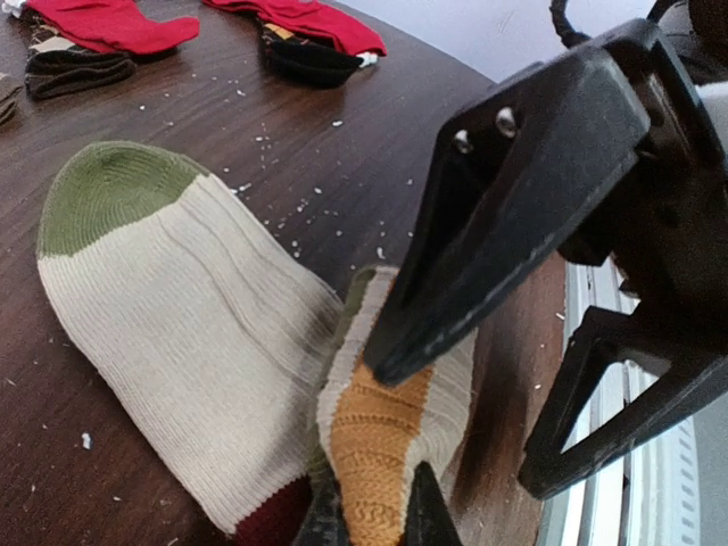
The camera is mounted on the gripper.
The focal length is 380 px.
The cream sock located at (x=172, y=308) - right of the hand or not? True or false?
False.

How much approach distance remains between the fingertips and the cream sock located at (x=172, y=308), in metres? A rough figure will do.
The forward distance from the fingertips along the gripper's pointing direction to the cream sock located at (x=172, y=308) is 0.04 metres.

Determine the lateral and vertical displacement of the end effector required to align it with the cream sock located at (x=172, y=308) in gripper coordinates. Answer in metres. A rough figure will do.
To center the cream sock located at (x=172, y=308) on the tool axis, the gripper moves 0.07 metres left and 0.03 metres up.

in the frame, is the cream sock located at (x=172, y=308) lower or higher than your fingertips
The cream sock located at (x=172, y=308) is higher in the frame.

